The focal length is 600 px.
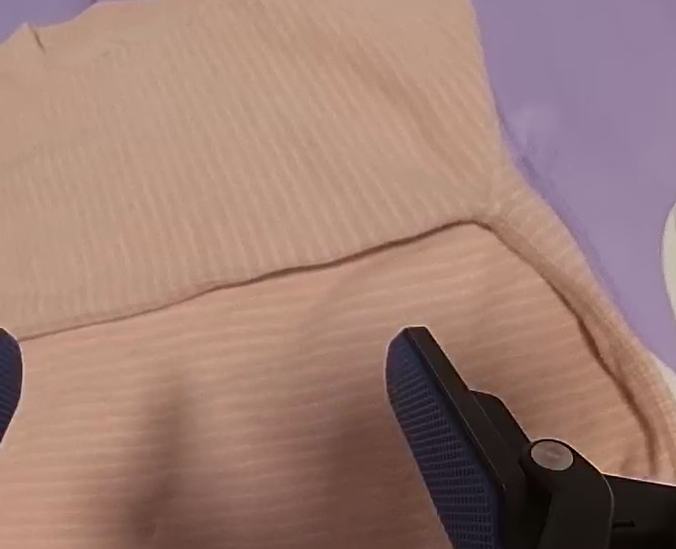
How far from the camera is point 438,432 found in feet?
0.321

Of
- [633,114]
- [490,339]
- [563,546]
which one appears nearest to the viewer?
[563,546]

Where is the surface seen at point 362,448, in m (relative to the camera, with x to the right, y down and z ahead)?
(0.009, 0.054, 0.183)

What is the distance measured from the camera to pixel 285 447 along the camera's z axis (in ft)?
0.609

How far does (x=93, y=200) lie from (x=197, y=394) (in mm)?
96

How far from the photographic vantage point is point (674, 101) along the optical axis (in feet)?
0.707

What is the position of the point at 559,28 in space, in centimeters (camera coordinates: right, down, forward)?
(10.3, -10.2, 23.7)

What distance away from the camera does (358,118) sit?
0.228 metres

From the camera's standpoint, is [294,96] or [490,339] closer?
[490,339]

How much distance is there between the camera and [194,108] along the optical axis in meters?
0.242

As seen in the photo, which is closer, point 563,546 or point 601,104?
point 563,546

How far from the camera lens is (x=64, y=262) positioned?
0.222 meters

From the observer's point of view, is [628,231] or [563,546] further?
[628,231]

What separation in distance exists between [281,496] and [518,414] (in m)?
0.077

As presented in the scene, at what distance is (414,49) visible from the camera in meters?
0.236

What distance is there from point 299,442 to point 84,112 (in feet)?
0.582

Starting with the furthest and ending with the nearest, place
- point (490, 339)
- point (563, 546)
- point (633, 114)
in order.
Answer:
1. point (633, 114)
2. point (490, 339)
3. point (563, 546)

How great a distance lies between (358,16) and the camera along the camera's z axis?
9.79 inches

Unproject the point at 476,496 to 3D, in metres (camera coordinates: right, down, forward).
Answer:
(0.021, 0.033, 0.083)

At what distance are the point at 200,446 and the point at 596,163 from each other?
17.4 cm

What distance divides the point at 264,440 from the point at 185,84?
156 millimetres

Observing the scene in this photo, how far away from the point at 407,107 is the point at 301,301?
0.086 meters

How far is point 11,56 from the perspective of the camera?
276mm
